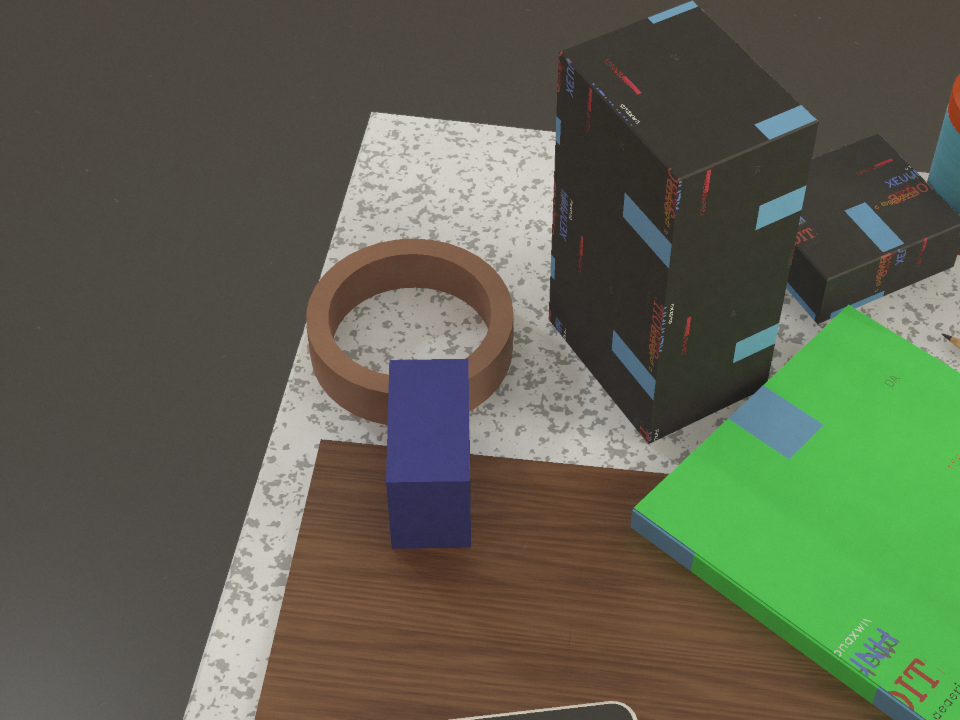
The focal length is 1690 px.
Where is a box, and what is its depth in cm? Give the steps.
Location: (867, 229)
Endpoints: (830, 151), (890, 293)
Apparent size = √((890 − 830)² + (293 − 151)²) = 154 px
Actual size ≈ 7.8 cm
Distance = focal length × actual size / apparent size = 1690 × 7.8 / 154 = 85.6 cm
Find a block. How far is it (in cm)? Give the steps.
Location: (428, 454)
Endpoints: (426, 359), (429, 547)
Apparent size = √((429 − 426)² + (547 − 359)²) = 188 px
Actual size ≈ 8.1 cm
Distance = focal length × actual size / apparent size = 1690 × 8.1 / 188 = 72.8 cm
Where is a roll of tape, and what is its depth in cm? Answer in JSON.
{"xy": [399, 273], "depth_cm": 82.0}
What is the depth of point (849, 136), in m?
1.91
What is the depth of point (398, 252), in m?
0.81
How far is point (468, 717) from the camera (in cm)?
66.9
